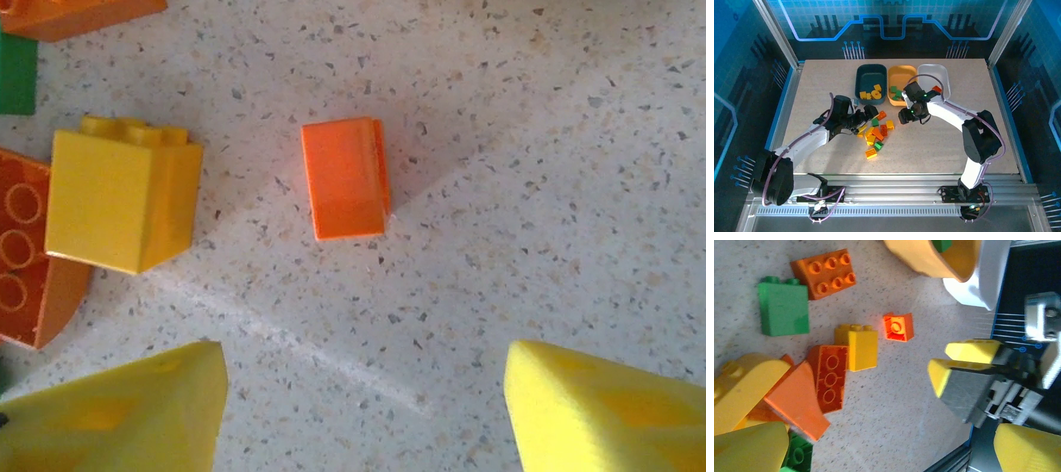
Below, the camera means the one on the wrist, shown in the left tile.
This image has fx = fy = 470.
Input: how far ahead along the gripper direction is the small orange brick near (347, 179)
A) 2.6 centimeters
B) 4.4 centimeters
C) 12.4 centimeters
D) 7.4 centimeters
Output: B) 4.4 centimeters
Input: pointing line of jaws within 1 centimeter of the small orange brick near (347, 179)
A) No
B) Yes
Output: A) No
